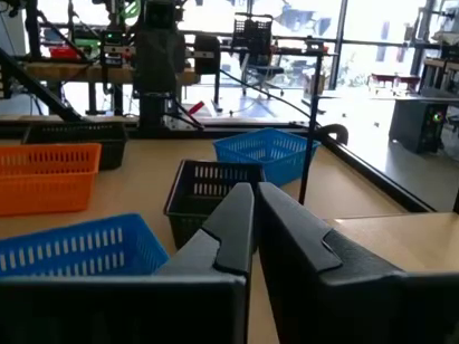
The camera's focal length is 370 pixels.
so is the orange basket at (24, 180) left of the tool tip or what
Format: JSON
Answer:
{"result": true}
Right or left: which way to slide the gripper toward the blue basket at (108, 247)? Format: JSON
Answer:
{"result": "left"}
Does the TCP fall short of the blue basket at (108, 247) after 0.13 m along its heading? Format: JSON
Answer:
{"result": true}
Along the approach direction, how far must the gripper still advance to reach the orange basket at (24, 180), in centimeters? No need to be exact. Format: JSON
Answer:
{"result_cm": 29}
